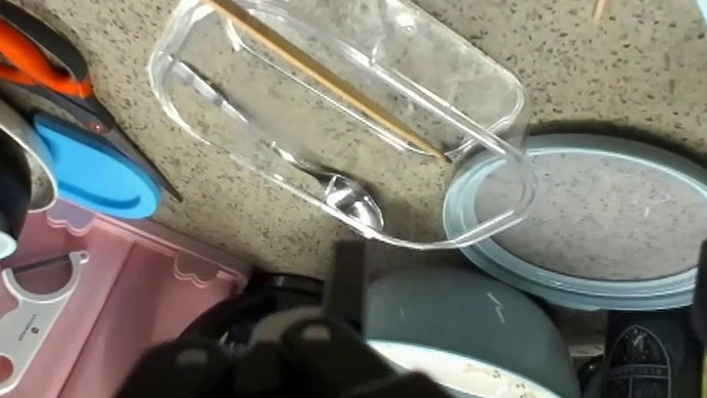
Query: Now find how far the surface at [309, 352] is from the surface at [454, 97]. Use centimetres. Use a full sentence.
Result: The Euclidean distance from the surface at [454, 97] to the surface at [309, 352] measures 31.3cm.
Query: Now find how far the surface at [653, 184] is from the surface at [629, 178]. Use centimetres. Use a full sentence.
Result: The Euclidean distance from the surface at [629, 178] to the surface at [653, 184] measures 1.4cm.
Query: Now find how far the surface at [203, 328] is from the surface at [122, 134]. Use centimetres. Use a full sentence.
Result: The Euclidean distance from the surface at [122, 134] to the surface at [203, 328] measures 16.9cm.
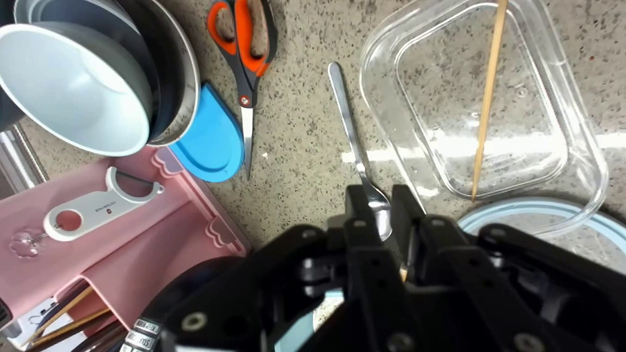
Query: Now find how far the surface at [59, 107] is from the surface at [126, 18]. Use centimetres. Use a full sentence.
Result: The Euclidean distance from the surface at [126, 18] to the surface at [59, 107] measures 14.0cm.
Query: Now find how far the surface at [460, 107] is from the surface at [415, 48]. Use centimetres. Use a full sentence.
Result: The Euclidean distance from the surface at [415, 48] to the surface at [460, 107] measures 6.4cm.
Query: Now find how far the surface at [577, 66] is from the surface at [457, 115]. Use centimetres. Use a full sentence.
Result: The Euclidean distance from the surface at [457, 115] to the surface at [577, 66] measures 9.0cm.
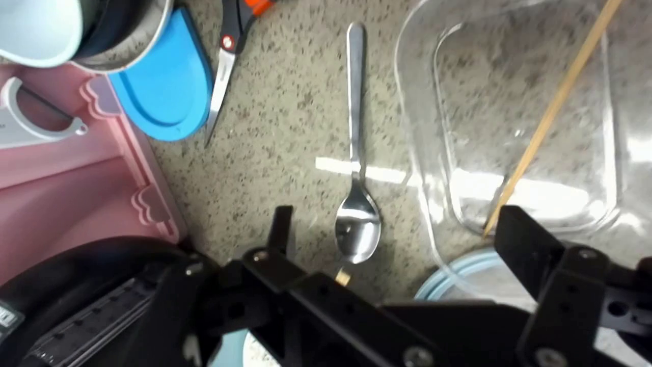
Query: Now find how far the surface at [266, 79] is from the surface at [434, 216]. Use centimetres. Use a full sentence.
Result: The Euclidean distance from the surface at [434, 216] to the surface at [266, 79] measures 17.7cm.
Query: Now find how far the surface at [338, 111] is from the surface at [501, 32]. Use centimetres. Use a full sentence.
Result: The Euclidean distance from the surface at [501, 32] to the surface at [338, 111] measures 12.5cm.
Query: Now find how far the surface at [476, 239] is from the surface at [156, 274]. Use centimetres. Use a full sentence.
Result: The Euclidean distance from the surface at [156, 274] to the surface at [476, 239] measures 27.7cm.
